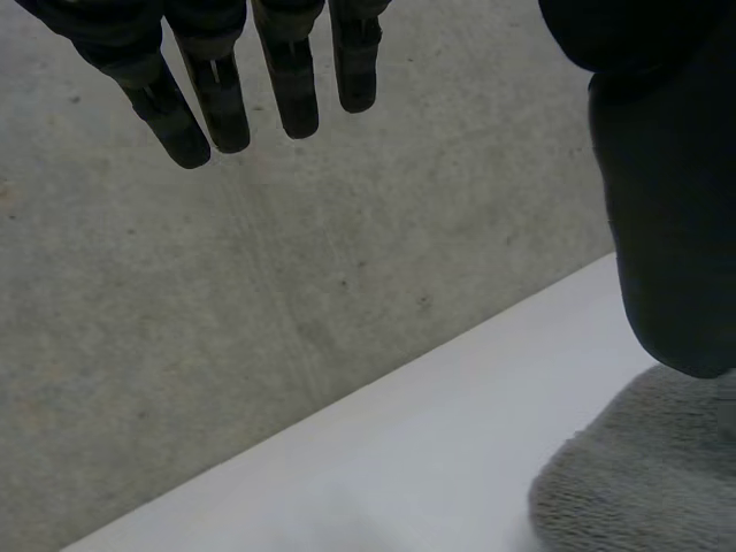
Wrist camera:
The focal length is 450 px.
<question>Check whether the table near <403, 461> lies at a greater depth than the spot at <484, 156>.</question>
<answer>No</answer>
